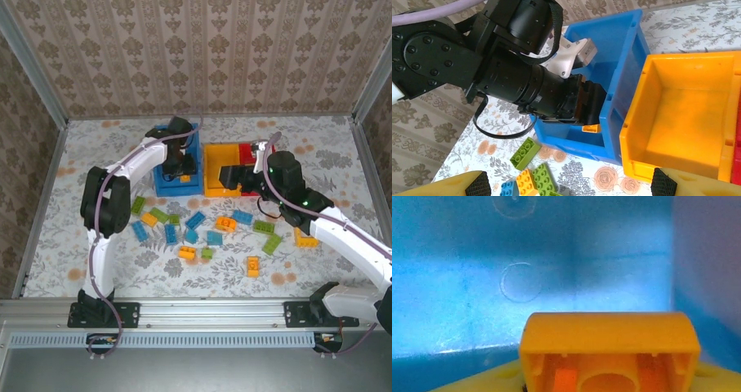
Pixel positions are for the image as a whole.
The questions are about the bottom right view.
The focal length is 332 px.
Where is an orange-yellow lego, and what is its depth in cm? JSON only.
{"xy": [608, 366], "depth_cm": 6.7}
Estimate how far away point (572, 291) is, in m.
0.132
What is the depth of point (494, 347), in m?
0.132
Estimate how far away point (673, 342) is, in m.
0.062
